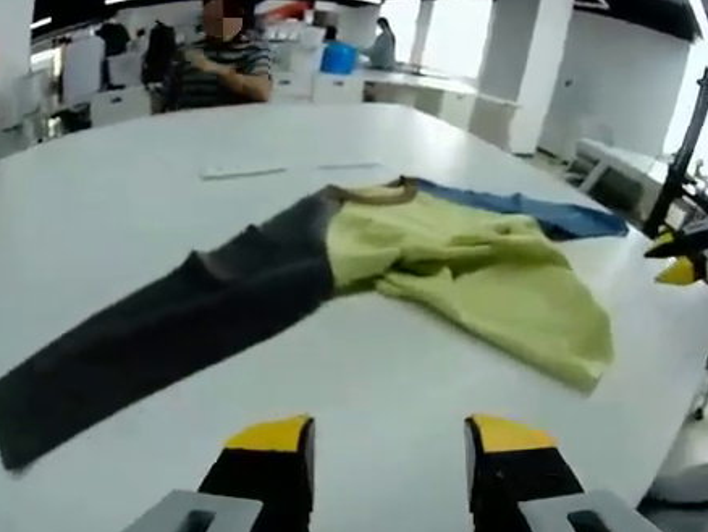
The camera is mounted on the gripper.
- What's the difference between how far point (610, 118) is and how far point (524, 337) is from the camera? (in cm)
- 294.0 cm
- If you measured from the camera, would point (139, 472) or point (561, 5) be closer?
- point (139, 472)
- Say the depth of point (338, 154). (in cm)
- 58.7 cm
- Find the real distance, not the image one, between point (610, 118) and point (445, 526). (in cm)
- 486.8 cm
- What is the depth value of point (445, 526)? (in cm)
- 14.4 cm
